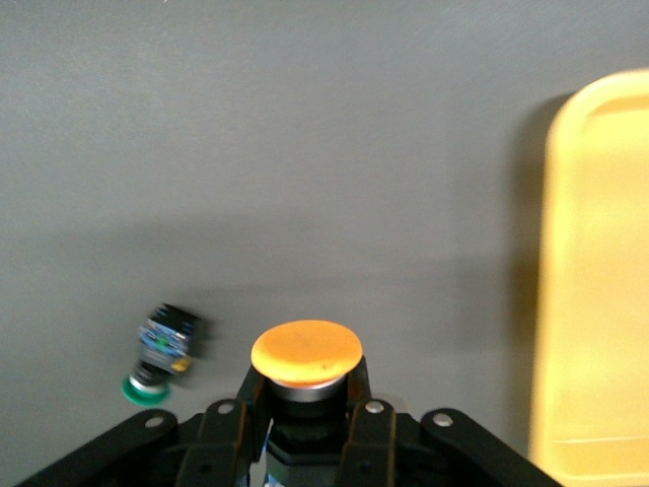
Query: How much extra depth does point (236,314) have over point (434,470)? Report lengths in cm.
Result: 22.8 centimeters
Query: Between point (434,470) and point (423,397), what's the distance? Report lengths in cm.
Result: 26.5 centimeters
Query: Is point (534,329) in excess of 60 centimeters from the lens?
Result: no
